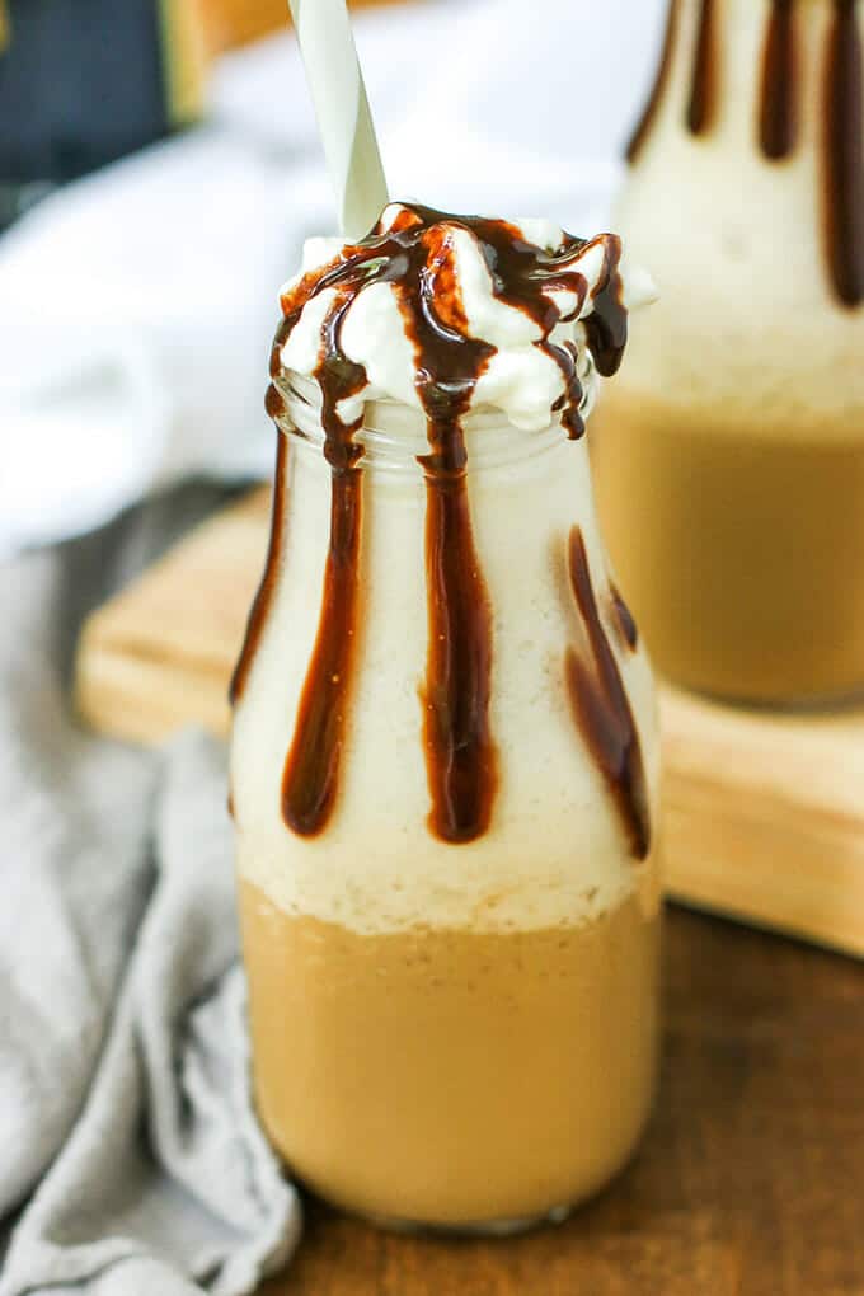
Okay, and how long is the bottle lip located at [408, 427]?

approx. 4.7 cm

Okay, and how long is the whipped cream topping located at [468, 303]?

approx. 5.4 cm

How far is the bottle lip located at [408, 427] from where the picture was taken?

approx. 38.3 cm

What's the camera depth reading for the whipped cream topping located at [468, 303]?

approx. 37.4 cm

Next, the distance between the bottle lip located at [408, 427] and the whipped cream topping located at [468, 303].

approx. 2.1 cm

